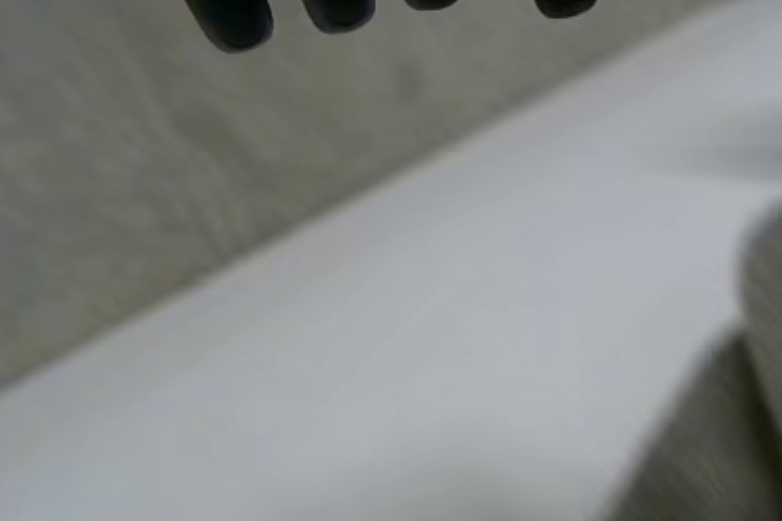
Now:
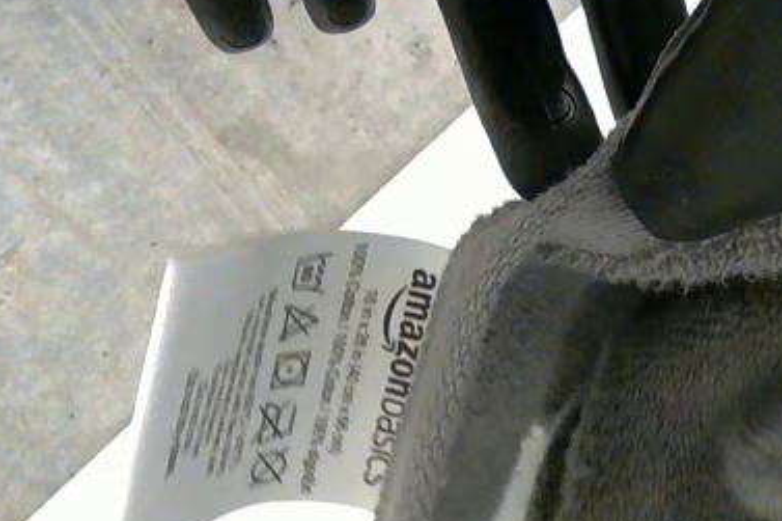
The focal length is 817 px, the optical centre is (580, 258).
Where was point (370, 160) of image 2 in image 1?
[330, 178]
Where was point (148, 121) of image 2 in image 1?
[107, 93]
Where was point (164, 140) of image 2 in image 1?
[120, 115]
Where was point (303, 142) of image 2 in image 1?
[265, 146]
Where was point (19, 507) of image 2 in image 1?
out of view
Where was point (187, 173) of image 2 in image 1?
[135, 152]
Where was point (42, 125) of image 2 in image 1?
out of view
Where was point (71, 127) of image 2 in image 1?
[25, 84]
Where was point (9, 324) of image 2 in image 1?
out of view
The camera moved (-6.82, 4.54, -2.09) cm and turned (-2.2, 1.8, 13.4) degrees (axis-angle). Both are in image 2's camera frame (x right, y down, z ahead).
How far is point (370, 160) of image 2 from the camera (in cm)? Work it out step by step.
Match in image 1: (330, 178)
Lens distortion: small
Without the rotation = (330, 178) rotated by (2.2, -1.8, -13.4) degrees = (285, 210)
Shift in x = 285 - 370 = -85 px
Pixels from centre = 285 - 580 = -295 px
Depth = (focal length * move right - pixels from centre * move ahead) / shift = (817 * (-6.82) - (-295) * (-2.09)) / (-85) = (-5571.94 - 616.55) / (-85) = -6188.49 / (-85) = 72.8 cm
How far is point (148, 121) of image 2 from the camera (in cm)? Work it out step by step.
Match in image 1: (107, 93)
Lens distortion: small
Without the rotation = (107, 93) rotated by (2.2, -1.8, -13.4) degrees = (39, 177)
Shift in x = 39 - 148 = -109 px
Pixels from centre = 39 - 580 = -541 px
Depth = (focal length * move right - pixels from centre * move ahead) / shift = (817 * (-6.82) - (-541) * (-2.09)) / (-109) = (-5571.94 - 1130.69) / (-109) = -6702.63 / (-109) = 61.5 cm
